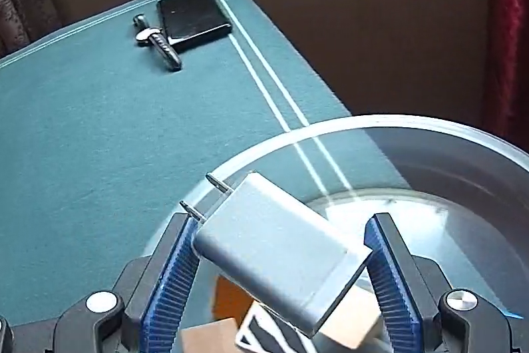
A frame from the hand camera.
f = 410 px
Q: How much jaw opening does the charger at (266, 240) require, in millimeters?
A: about 28 millimeters
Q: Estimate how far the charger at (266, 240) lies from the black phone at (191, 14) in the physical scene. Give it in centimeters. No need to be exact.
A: about 42 centimeters
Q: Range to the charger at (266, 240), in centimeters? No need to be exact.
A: about 11 centimeters
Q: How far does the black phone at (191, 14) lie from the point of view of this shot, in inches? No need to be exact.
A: about 19 inches
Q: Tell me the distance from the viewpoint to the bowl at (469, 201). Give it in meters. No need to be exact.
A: about 0.21 meters
